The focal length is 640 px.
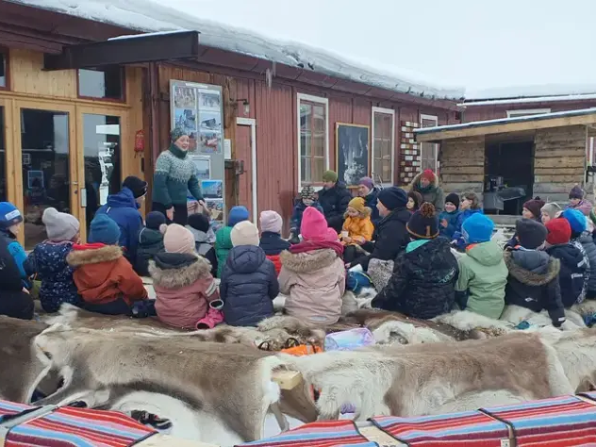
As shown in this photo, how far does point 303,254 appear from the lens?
4059 mm

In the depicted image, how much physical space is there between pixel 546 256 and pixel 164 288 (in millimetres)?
2475

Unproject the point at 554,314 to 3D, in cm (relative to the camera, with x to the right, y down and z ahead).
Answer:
(166, 59, 425)

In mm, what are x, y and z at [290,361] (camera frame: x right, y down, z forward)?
(-34, 626, 2893)

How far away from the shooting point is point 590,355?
11.3ft

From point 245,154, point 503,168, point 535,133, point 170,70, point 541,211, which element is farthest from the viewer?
point 503,168

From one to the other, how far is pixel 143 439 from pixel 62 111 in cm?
541

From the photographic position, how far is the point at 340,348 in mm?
3568

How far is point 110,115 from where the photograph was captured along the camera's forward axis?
7468 mm

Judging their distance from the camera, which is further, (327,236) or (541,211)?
(541,211)

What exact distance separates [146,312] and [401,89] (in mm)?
9696

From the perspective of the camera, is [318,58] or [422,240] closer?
[422,240]

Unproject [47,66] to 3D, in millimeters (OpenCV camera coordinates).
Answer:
(-2686, -1685, 6698)

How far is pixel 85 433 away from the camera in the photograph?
2.35 m

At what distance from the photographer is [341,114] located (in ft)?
38.2

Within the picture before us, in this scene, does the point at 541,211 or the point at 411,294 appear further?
the point at 541,211

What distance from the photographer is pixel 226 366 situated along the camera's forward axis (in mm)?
2834

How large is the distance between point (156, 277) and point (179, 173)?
288 centimetres

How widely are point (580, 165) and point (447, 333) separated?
26.4ft

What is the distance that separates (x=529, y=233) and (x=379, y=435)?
235cm

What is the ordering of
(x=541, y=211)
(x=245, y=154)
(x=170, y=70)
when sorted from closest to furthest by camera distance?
1. (x=541, y=211)
2. (x=170, y=70)
3. (x=245, y=154)

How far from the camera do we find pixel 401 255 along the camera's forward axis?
4205mm

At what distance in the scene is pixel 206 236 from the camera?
6.36m
